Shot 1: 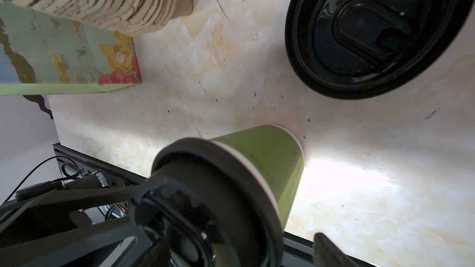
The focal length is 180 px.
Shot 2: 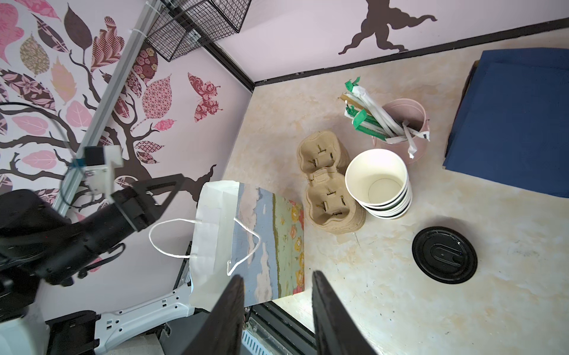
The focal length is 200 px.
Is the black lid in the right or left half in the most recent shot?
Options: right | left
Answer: right
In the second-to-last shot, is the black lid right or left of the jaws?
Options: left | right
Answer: right
